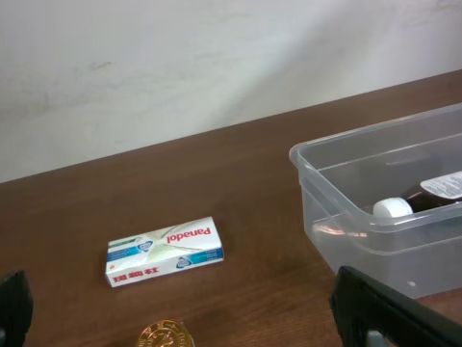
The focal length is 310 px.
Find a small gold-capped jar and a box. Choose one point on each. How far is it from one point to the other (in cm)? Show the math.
Small gold-capped jar: pixel (161, 331), depth ≈ 21.7 cm
Box: pixel (176, 249), depth ≈ 32.6 cm
Offset in the image plane ≈ 3.2 cm
Depth offset = 32.6 − 21.7 = 10.9 cm
Straight-line distance = √(offset in the image plane² + depth offset²) = √(3.2² + 10.9²) = 11.4 cm
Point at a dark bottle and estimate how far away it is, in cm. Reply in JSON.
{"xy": [460, 186], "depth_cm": 30.1}
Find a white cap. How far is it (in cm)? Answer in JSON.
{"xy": [392, 207], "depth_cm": 28.5}
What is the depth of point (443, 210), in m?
0.20
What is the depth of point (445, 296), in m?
0.25
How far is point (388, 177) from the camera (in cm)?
33.3
